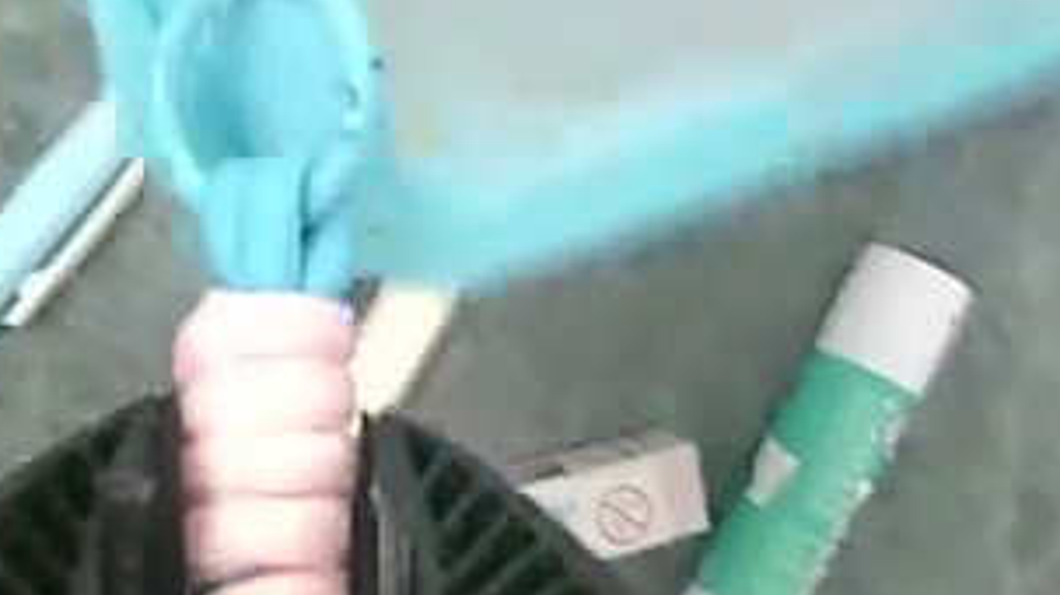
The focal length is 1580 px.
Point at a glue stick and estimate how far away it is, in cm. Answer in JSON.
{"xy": [813, 470], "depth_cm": 28.5}
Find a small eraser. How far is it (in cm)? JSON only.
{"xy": [603, 502], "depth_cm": 28.3}
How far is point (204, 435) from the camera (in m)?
0.13
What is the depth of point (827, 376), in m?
0.29
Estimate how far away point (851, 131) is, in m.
0.29
